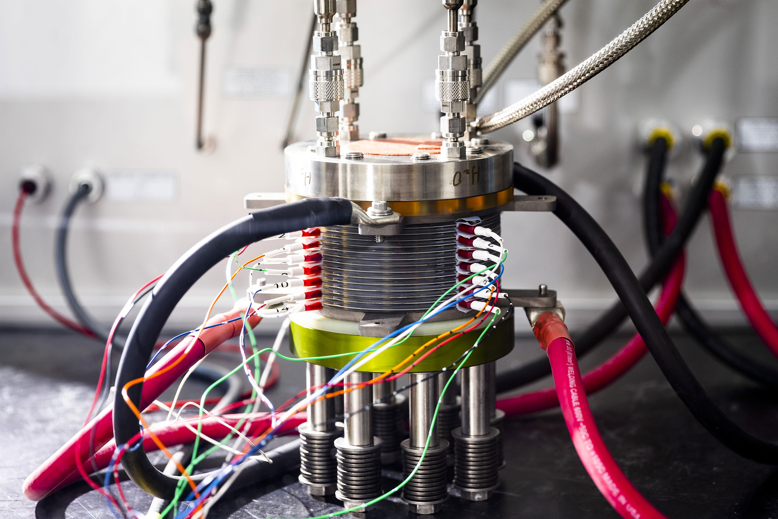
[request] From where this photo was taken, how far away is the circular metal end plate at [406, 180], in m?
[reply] Looks like 0.663 metres.
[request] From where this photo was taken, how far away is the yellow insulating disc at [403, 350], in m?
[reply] Looks like 0.675 metres.
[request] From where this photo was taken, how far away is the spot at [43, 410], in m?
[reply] Looks like 0.892 metres.
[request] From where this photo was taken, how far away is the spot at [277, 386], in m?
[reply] Looks like 0.948 metres.
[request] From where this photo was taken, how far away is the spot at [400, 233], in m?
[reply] Looks like 0.675 metres.
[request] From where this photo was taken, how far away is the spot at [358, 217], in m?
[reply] Looks like 0.654 metres.
